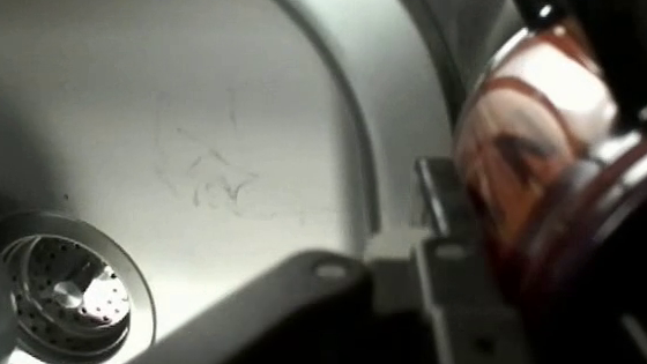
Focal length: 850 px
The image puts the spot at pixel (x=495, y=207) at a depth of 14.4 centimetres.
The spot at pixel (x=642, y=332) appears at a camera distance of 10.3 centimetres.
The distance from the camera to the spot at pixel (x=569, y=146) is 12.7 centimetres.
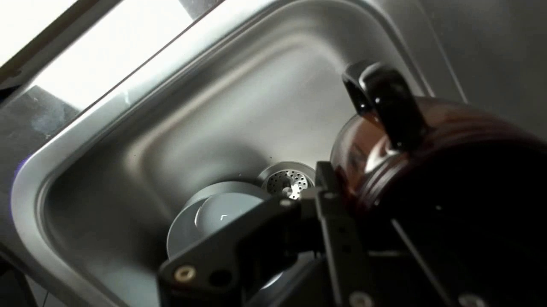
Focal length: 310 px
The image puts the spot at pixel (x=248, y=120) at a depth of 44.3 centimetres.
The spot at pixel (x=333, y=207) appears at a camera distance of 12.0 centimetres.
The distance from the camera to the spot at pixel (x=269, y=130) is 45.0 centimetres.
